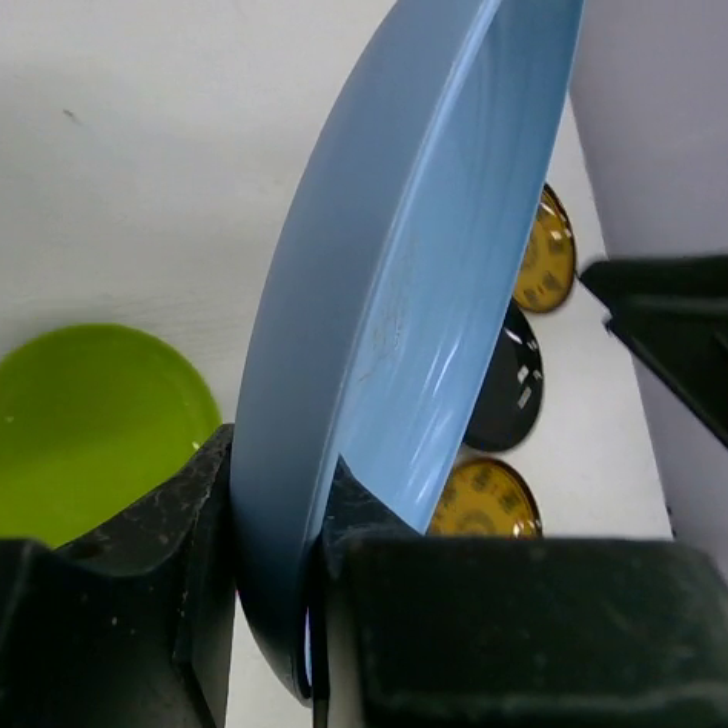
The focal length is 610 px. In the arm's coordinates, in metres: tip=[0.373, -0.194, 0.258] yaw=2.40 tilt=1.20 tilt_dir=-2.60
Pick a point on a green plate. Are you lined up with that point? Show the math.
Green plate: pixel (91, 413)
Where the gripper would land, going straight down: (51, 478)
Error right in the image ≈ 0.019 m
Error up in the image ≈ 0.037 m
Image right, in the arm's axes = (cos(yaw), sin(yaw)) = (cos(2.40), sin(2.40)) = (-0.737, 0.675)
Image up, in the arm's axes = (-sin(yaw), cos(yaw)) = (-0.675, -0.737)
Move = error right * image right + error up * image up = 0.019 * (-0.737, 0.675) + 0.037 * (-0.675, -0.737) = (-0.039, -0.014) m
New position = tip + move = (0.373, -0.194) + (-0.039, -0.014) = (0.334, -0.208) m
Distance to move = sqrt((-0.039)^2 + (-0.014)^2) = 0.041 m
Lined up (within 0.02 m)? 0.041 >= 0.02, so no
